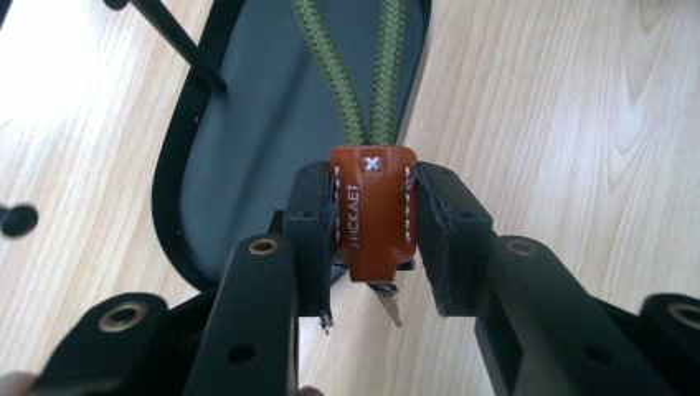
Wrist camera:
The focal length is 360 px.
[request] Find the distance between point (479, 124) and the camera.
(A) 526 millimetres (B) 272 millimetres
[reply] (B)
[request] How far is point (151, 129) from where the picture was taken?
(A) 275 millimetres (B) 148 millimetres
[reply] (A)
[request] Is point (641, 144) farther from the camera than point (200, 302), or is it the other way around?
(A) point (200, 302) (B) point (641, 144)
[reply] (B)
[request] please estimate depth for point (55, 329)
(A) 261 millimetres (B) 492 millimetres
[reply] (A)
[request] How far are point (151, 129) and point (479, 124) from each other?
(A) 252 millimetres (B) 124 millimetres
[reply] (A)
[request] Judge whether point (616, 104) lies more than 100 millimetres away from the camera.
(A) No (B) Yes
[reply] (B)
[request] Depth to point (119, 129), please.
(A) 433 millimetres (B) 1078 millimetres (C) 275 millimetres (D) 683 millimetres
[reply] (C)
